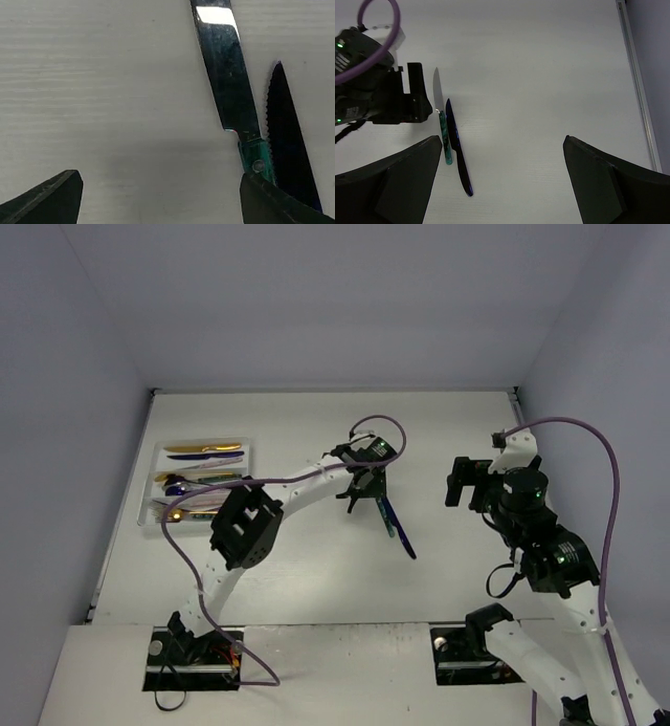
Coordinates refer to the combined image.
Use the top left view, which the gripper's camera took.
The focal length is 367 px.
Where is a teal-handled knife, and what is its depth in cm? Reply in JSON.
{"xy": [214, 39], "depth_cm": 16.2}
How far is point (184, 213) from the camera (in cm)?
19.0
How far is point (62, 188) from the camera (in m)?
0.127
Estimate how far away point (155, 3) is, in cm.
15.6
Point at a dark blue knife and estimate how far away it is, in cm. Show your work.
Position in the image: (289, 132)
Endpoints: (271, 145), (302, 136)
Size in the image = sqrt((302 - 271)**2 + (145 - 136)**2) = 32 px
Physical size ~ 1.6 cm
Depth = focal length * physical size / size in the image = 367 * 1.6 / 32 = 18.4 cm
